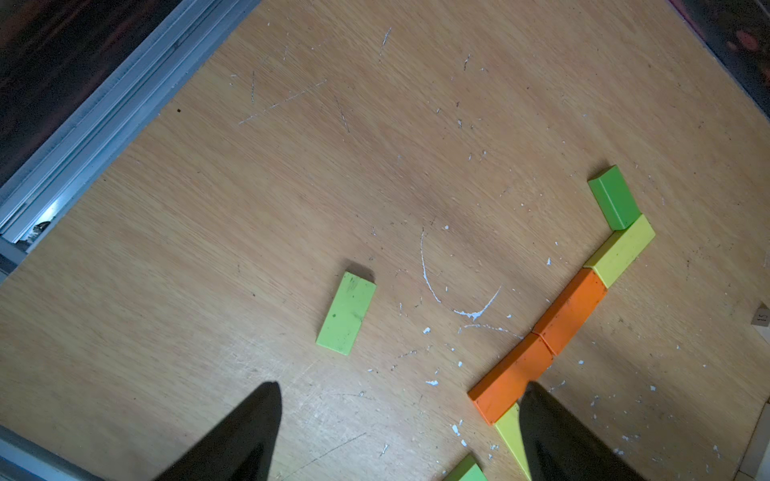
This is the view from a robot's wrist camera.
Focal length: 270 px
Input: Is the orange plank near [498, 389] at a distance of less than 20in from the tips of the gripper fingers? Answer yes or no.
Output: yes
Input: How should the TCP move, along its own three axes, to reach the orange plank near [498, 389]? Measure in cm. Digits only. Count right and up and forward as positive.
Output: 10.1, -14.7, 11.0
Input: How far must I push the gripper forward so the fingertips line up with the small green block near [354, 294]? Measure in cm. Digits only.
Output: 12.6
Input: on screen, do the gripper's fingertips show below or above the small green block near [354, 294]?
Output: below
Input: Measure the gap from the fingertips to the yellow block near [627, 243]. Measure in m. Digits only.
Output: 0.330
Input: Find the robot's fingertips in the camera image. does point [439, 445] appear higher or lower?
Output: lower
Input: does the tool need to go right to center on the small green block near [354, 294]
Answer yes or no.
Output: no
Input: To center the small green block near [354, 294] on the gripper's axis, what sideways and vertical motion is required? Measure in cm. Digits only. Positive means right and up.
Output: -3.4, -5.4
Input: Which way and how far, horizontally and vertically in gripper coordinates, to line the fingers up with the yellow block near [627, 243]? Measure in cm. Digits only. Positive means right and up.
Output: 25.7, -4.6
